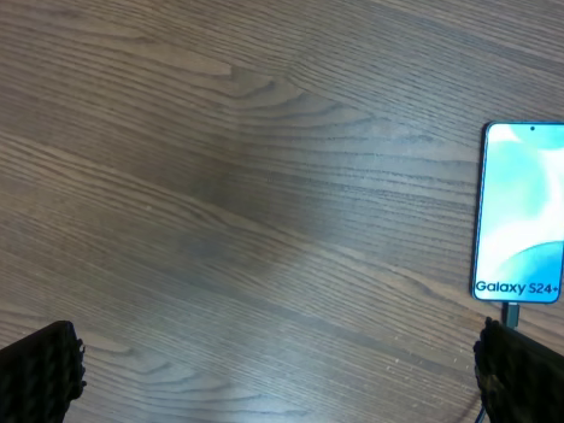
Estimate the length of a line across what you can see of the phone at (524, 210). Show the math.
Physical size ≈ 15.7 cm
Opposite edges: (516, 301), (532, 121)
Size in the image = sqrt((532 - 516)^2 + (301 - 121)^2) = 181 px
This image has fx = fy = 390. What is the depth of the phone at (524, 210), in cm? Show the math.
Depth = focal length * physical size / size in the image = 390 * 15.7 / 181 = 33.8 cm
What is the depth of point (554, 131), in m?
0.326
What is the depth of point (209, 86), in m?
0.348
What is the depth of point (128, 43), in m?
0.349
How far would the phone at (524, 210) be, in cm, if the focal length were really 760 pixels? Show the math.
Depth = focal length * physical size / size in the image = 760 * 15.7 / 181 = 65.9 cm
